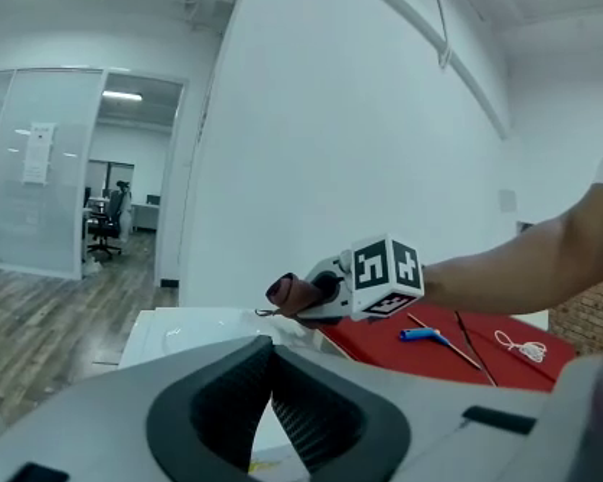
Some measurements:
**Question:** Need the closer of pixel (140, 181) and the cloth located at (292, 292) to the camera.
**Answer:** The cloth located at (292, 292).

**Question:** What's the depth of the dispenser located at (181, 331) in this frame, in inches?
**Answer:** 10.3 inches.

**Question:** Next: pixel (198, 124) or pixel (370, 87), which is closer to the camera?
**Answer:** Pixel (370, 87).

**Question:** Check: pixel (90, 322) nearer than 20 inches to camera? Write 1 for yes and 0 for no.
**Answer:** 0

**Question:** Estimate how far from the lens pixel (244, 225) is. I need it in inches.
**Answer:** 22.1 inches.

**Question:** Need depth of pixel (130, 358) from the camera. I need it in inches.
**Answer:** 7.8 inches.

